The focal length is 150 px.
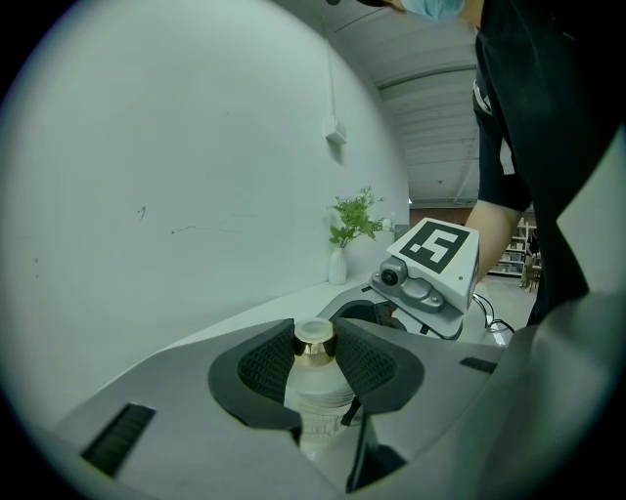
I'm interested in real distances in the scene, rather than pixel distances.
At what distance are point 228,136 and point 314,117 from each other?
0.358 meters

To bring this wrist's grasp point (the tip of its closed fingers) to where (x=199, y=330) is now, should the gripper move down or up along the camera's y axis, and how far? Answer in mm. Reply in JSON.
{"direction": "down", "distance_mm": 120}

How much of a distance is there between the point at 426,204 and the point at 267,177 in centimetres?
583.2

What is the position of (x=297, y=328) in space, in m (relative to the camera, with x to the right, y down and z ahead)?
(-0.011, 0.054, 0.093)

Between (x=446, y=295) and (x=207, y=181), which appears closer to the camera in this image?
(x=446, y=295)

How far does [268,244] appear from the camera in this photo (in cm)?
36.8

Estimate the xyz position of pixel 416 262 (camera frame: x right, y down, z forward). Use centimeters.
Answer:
(9.8, 1.2, 12.5)

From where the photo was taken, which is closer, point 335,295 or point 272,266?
point 272,266

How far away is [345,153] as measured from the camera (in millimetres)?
602

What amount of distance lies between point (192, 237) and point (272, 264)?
199 millimetres

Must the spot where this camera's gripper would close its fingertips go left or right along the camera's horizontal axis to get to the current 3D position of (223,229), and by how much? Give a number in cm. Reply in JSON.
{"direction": "left", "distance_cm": 20.1}

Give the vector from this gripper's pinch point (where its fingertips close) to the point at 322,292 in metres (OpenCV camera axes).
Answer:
(0.017, 0.084, 0.346)

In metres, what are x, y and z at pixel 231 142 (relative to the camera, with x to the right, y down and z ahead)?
(-0.190, -0.246, 0.267)

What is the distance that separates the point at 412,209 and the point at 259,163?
240.37 inches

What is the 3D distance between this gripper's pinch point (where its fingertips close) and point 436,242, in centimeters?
12.8

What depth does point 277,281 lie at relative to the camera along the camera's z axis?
15.49 inches

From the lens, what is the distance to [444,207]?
3991 mm

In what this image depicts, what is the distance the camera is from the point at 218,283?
281 millimetres

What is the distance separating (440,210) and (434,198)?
1.839ft

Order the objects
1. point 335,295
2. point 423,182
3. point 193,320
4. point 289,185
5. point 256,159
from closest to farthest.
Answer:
point 193,320
point 256,159
point 289,185
point 335,295
point 423,182

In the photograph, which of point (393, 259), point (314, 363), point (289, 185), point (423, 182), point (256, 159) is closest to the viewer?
point (314, 363)

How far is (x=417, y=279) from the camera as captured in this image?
127mm

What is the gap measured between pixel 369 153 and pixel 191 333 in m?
1.128

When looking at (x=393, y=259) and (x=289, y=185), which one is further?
(x=289, y=185)

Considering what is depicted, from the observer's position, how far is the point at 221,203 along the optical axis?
0.902 feet

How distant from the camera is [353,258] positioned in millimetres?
690

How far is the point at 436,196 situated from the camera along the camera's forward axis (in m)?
3.828
